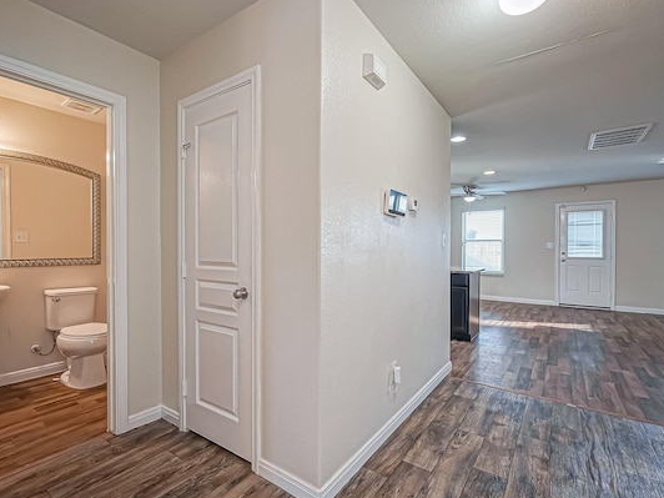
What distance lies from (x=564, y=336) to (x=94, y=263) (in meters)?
5.71

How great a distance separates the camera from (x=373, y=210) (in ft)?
6.34

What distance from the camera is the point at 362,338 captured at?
1.84 m

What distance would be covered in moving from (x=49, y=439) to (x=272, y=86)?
8.01ft

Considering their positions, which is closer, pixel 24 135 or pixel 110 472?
pixel 110 472

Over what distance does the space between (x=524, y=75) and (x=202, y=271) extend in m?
2.60

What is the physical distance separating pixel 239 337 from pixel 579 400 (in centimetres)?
266

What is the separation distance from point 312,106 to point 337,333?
1.07 metres

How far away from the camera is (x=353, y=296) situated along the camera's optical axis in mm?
1757

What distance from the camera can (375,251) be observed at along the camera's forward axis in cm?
195

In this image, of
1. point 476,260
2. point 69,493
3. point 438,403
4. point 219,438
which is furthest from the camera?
point 476,260

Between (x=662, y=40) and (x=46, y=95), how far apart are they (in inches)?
172

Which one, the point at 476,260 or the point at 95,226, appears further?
the point at 476,260

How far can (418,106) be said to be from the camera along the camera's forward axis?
8.26 ft

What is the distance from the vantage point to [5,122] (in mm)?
2913

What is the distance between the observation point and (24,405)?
2.55m

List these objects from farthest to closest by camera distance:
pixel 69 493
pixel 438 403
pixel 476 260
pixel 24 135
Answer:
1. pixel 476 260
2. pixel 24 135
3. pixel 438 403
4. pixel 69 493

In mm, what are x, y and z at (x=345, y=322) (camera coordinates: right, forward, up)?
(68, 1691, -367)

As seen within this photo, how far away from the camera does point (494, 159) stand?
4.66 metres

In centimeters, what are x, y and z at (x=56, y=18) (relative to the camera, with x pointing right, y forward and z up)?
(-152, 195, 128)

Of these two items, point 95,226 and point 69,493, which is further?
point 95,226

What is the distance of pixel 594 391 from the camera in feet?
9.10

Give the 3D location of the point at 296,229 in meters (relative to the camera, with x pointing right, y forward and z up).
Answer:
(-0.16, 1.61, 0.09)
